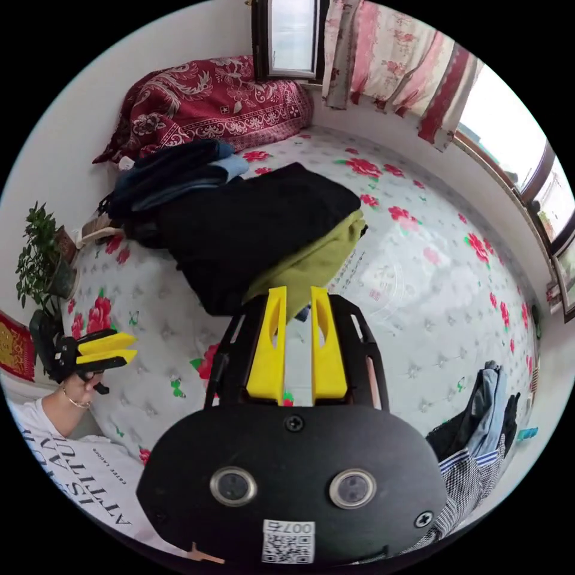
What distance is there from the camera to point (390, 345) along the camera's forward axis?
399 millimetres

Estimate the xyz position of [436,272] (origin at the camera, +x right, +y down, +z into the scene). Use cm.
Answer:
(56.0, -8.5, 49.3)

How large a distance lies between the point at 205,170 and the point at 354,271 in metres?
0.499

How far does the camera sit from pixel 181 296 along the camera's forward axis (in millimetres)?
441

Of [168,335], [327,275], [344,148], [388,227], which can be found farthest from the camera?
[344,148]

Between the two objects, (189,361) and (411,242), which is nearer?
(189,361)

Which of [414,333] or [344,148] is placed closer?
[414,333]

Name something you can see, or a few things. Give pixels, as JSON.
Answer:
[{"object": "black pants", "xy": [251, 227]}, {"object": "potted plant", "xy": [42, 251]}, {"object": "red patterned blanket", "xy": [209, 102]}]

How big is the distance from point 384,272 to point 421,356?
0.282 meters

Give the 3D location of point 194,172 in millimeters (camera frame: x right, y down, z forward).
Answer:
(-241, -308, 322)

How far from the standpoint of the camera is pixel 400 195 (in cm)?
65.2

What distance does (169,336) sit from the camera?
0.397m

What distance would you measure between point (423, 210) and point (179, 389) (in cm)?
120.3

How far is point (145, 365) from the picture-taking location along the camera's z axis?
36.1 centimetres

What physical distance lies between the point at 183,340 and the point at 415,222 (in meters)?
0.975

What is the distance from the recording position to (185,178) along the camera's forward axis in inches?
12.87

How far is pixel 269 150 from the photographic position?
0.781m

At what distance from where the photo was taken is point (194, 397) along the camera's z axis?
343 mm
